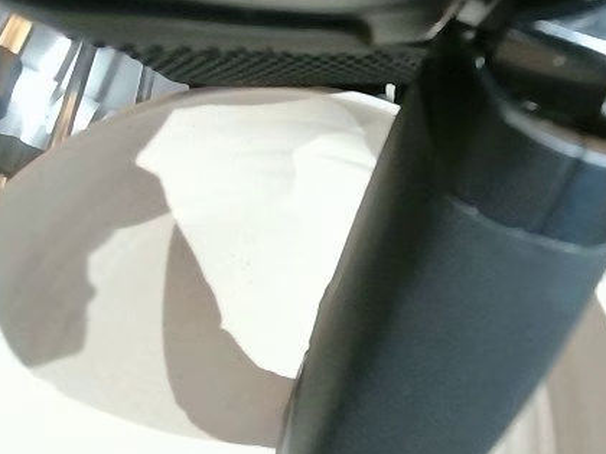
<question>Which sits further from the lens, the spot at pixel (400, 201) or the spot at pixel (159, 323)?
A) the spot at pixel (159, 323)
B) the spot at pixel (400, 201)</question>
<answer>A) the spot at pixel (159, 323)</answer>
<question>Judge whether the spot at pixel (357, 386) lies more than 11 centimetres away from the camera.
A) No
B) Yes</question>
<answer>A) No</answer>
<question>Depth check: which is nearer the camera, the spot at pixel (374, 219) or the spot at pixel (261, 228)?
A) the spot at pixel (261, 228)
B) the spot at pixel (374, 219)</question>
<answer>B) the spot at pixel (374, 219)</answer>
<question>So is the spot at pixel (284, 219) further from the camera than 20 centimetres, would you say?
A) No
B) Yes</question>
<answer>A) No</answer>
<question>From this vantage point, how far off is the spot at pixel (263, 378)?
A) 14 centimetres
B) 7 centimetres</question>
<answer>A) 14 centimetres</answer>
